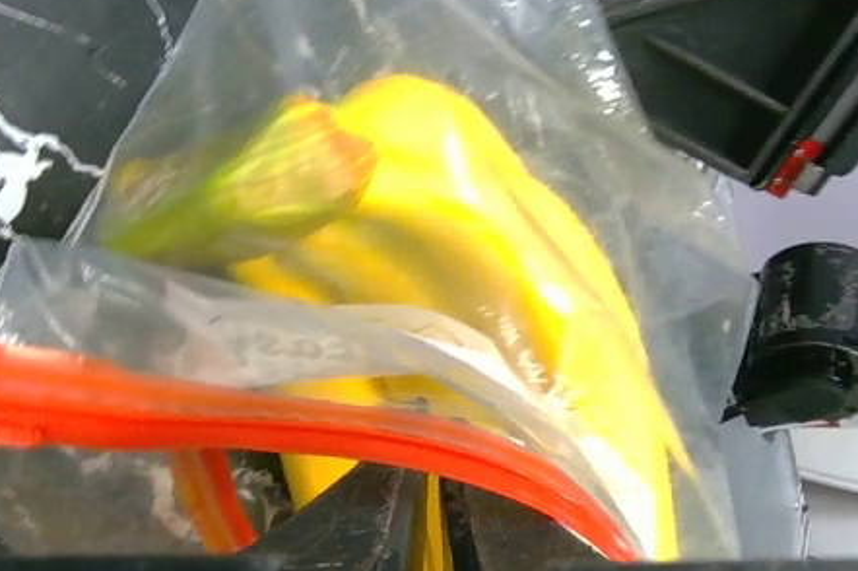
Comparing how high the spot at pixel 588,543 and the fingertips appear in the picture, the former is lower.
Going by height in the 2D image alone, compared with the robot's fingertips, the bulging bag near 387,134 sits higher.
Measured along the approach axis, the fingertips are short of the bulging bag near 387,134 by 3.5 cm.
